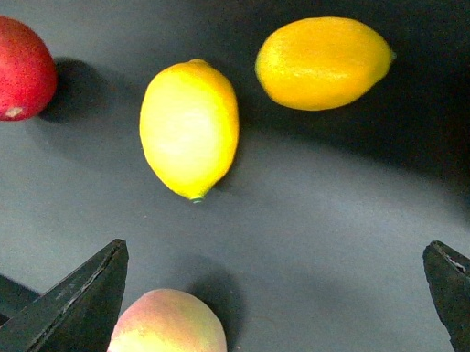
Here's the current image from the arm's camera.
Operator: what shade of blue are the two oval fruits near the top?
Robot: yellow
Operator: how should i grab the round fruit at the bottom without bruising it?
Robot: gently, around its middle
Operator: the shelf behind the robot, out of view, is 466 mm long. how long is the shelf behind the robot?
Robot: 466 mm
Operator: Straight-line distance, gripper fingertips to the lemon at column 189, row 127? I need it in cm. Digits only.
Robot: 13.5
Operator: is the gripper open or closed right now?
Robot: it's open
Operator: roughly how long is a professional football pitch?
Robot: a professional football pitch is usually about 105 metres long.
